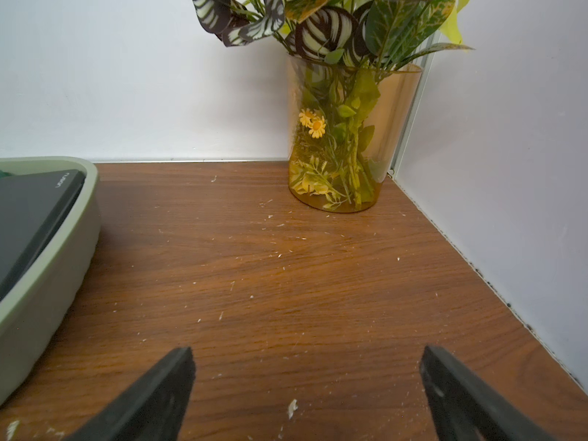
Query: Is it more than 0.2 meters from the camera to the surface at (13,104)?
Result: yes
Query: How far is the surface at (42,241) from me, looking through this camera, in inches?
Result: Its depth is about 8 inches.
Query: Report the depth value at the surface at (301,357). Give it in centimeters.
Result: About 19 centimeters from the camera.
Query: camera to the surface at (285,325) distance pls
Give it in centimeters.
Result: Somewhere near 21 centimeters.
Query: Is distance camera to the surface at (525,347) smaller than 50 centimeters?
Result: yes
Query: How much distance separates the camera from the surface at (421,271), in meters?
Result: Estimated at 0.27 meters.
